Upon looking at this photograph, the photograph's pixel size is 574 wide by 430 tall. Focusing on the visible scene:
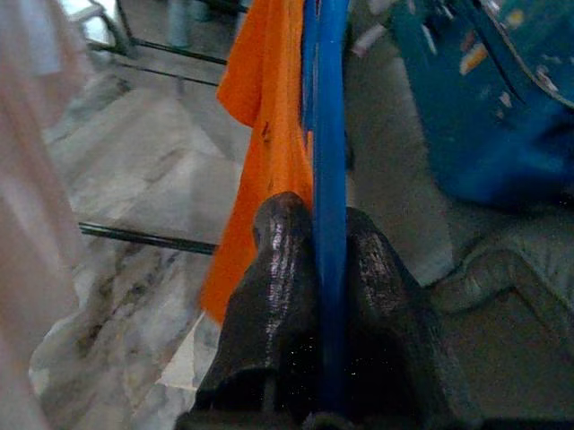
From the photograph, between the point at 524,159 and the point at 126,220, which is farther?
the point at 126,220

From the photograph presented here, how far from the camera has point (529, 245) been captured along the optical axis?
1.382ft

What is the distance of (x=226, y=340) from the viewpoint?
0.06 metres

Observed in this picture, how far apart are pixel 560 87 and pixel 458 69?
0.20 metres

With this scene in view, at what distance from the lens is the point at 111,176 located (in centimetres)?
94.9

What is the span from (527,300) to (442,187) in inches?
7.97

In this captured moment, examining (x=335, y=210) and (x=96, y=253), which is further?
(x=96, y=253)

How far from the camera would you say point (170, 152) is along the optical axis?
3.428ft

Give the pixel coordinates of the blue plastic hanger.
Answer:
(329, 161)

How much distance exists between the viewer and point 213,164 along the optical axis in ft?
3.46

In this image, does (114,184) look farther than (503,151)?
Yes

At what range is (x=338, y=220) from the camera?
0.226 ft

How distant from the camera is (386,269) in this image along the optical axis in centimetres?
6.3

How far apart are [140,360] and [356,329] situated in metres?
0.78

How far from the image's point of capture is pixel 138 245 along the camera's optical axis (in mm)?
870

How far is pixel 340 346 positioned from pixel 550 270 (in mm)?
435

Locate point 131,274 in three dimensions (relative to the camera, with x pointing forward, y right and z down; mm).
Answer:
(830, -357, 148)

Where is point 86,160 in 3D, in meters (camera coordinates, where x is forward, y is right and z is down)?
(0.955, -0.530, -0.131)
